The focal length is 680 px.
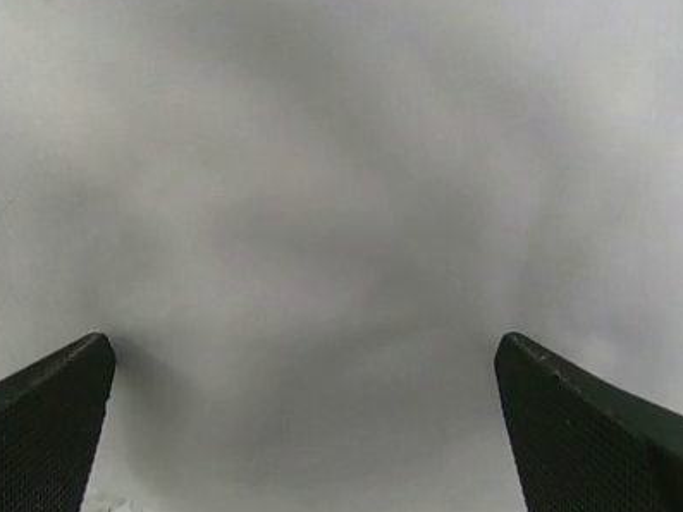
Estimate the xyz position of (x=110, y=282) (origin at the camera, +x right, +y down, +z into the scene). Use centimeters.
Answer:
(-5.2, 0.6, 14.9)

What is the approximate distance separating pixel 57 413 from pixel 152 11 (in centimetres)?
7.9

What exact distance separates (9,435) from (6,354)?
6.5 cm

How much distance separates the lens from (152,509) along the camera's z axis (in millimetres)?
183

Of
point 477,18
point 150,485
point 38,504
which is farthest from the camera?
point 150,485

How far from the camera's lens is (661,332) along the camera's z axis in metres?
0.165

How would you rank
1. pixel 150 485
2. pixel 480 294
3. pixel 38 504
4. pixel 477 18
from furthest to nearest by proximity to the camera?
1. pixel 150 485
2. pixel 480 294
3. pixel 477 18
4. pixel 38 504

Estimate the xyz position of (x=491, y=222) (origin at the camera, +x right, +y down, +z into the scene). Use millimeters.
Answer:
(33, -7, 150)

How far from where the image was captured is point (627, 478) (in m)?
0.090

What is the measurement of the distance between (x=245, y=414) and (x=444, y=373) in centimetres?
5.0

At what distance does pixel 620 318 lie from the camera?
163 mm

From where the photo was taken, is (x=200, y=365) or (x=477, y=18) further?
(x=200, y=365)

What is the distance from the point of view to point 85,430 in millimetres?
128

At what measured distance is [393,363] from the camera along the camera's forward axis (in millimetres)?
162

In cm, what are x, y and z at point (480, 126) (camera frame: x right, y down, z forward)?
(2.9, -2.7, 14.3)

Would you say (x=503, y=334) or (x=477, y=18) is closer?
(x=477, y=18)

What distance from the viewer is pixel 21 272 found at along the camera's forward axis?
5.80 inches

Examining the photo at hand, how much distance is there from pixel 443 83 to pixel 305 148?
0.031m

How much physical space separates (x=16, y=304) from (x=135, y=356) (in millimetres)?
29

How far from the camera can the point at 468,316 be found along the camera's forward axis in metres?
0.158

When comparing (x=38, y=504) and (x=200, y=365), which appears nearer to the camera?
(x=38, y=504)

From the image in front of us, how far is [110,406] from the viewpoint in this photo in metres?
0.165

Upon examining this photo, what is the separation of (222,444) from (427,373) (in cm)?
5.5
